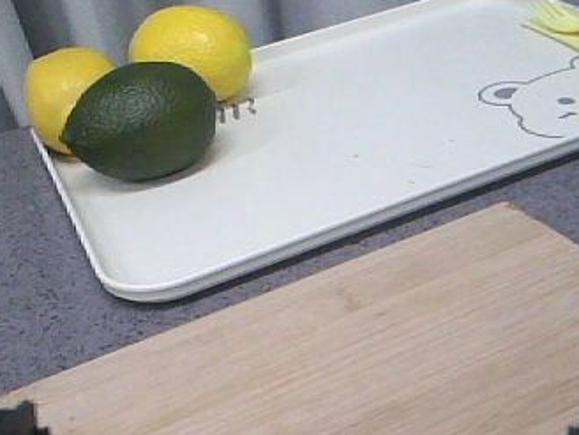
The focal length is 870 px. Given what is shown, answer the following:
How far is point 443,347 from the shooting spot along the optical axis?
318mm

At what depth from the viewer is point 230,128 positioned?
0.540 metres

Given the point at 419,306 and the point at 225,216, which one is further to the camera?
the point at 225,216

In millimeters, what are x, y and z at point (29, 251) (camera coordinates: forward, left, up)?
(453, 135, -18)

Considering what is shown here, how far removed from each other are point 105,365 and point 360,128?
0.779 feet

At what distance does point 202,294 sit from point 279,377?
9.2cm

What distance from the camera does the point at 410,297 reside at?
1.138 feet

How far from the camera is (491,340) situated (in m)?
0.318

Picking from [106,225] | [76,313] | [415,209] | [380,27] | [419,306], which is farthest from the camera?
[380,27]

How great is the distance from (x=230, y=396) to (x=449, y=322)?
88mm

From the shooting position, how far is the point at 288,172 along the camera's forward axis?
1.574 ft

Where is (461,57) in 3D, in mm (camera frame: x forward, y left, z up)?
(585, -115, 106)

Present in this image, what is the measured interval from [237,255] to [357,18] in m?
0.312

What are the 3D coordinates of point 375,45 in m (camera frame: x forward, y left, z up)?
(0.627, -0.061, 0.122)

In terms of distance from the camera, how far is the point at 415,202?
16.67 inches

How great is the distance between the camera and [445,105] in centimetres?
52.4

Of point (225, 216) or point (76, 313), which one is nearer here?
point (76, 313)

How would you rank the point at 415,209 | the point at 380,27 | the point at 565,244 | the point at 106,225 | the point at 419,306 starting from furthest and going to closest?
the point at 380,27, the point at 106,225, the point at 415,209, the point at 565,244, the point at 419,306

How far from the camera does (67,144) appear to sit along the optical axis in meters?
0.470

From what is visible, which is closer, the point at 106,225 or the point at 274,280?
the point at 274,280

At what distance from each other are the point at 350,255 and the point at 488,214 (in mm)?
65

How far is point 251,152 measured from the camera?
50.7cm

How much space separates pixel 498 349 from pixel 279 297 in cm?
9.3
